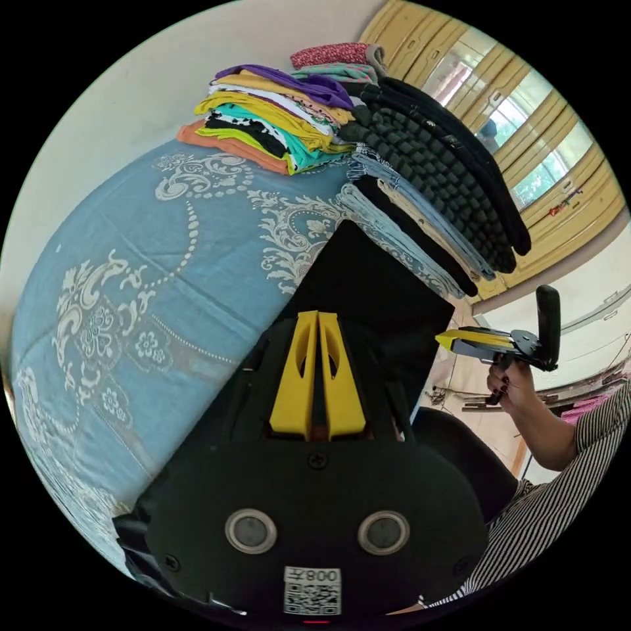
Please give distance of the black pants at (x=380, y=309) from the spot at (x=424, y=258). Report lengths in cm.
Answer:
24.0 cm
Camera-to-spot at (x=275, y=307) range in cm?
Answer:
31.3 cm
